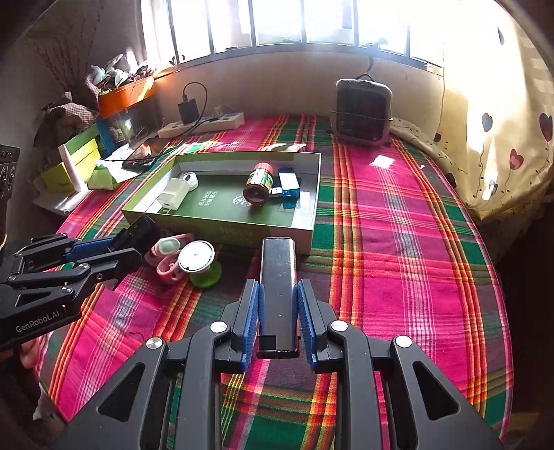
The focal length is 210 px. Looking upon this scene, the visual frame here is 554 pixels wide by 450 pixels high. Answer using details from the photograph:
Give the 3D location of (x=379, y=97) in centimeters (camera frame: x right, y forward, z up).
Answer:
(18.9, 29.6, 24.5)

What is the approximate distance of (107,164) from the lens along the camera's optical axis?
31.7 cm

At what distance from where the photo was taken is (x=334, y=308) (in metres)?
0.165

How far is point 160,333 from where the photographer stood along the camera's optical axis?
0.155 m

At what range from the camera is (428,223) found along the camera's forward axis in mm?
221

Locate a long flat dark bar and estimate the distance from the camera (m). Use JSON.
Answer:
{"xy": [279, 277], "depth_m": 0.124}

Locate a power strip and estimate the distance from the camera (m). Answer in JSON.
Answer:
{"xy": [204, 125], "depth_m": 0.491}

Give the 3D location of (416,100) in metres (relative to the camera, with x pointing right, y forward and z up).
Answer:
(0.380, 0.398, 0.356)

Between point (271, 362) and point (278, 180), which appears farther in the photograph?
point (278, 180)

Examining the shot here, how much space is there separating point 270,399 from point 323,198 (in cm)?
23.0

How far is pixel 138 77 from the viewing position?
451 millimetres

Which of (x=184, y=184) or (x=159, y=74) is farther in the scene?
(x=159, y=74)

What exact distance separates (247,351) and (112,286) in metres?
0.130

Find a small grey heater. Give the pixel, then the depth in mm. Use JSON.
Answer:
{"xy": [362, 111], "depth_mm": 328}

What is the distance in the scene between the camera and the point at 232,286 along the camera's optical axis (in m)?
0.188

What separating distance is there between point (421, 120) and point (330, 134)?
295 mm

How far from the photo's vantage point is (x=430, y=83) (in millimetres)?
348

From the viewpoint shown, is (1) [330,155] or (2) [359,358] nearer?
(2) [359,358]

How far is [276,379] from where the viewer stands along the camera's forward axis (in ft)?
0.422

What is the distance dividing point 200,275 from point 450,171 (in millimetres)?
524
